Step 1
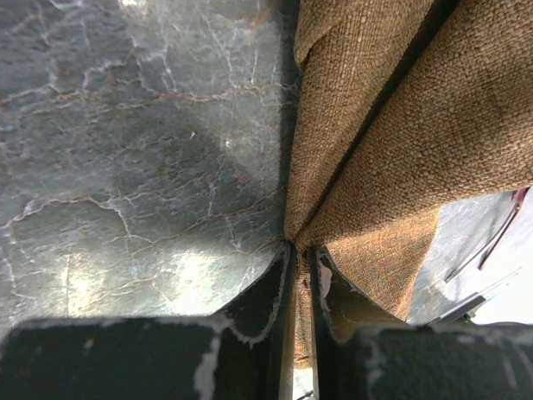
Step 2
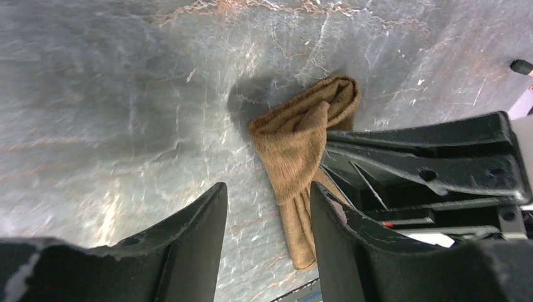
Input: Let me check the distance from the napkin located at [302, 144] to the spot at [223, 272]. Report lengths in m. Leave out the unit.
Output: 0.165
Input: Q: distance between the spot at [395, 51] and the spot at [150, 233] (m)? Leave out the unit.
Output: 0.220
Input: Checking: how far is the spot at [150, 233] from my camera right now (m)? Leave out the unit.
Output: 0.079
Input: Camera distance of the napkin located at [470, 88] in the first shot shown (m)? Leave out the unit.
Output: 0.090
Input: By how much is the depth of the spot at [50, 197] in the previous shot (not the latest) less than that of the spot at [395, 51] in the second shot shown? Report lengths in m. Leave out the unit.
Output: 0.132
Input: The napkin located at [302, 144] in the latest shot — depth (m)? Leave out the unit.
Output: 0.162
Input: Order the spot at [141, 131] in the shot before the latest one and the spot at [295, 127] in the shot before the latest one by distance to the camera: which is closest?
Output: spot at [141, 131] in the shot before the latest one
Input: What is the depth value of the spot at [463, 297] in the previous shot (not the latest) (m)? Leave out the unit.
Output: 0.494
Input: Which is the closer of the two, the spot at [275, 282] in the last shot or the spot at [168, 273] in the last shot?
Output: spot at [168, 273] in the last shot
